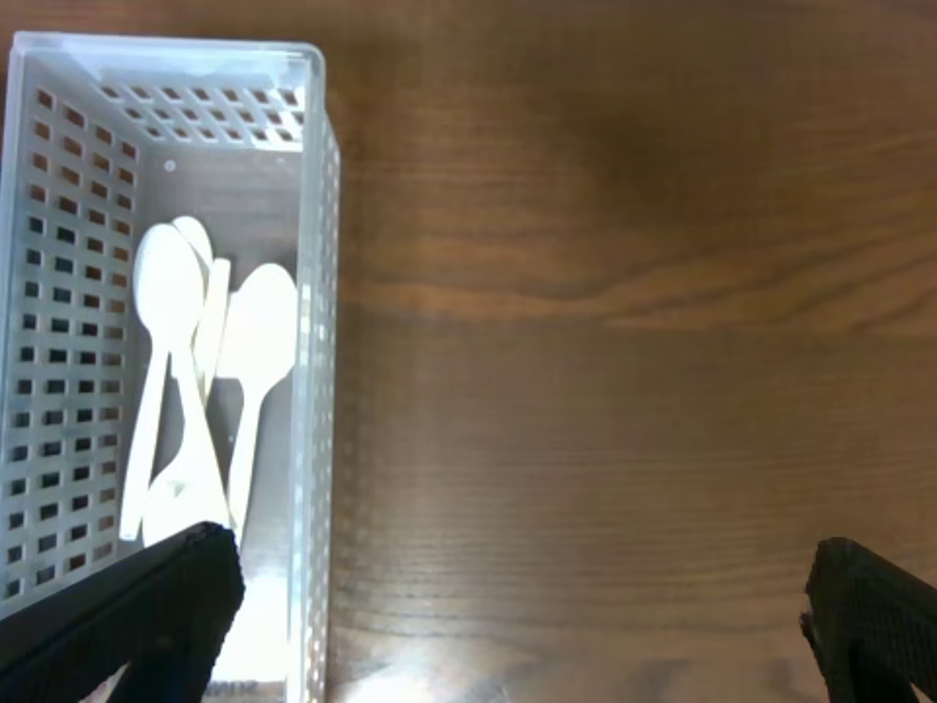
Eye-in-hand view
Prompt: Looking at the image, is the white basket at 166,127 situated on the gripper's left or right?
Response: It's left for the white basket at 166,127.

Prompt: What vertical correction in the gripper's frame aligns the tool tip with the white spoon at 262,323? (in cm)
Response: It's 5 cm down in the gripper's frame.

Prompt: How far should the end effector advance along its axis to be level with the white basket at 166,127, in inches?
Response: 10 in ahead.

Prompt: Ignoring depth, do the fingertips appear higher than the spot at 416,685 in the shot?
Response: Yes.

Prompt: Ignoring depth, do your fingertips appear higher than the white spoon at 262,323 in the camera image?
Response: No.

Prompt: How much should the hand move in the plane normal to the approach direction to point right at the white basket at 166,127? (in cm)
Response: The gripper should go 18 cm left and 4 cm up.

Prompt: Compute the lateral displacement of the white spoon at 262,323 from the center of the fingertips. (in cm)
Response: For the white spoon at 262,323: 14 cm left.

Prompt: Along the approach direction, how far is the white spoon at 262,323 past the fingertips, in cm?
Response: 23 cm more.

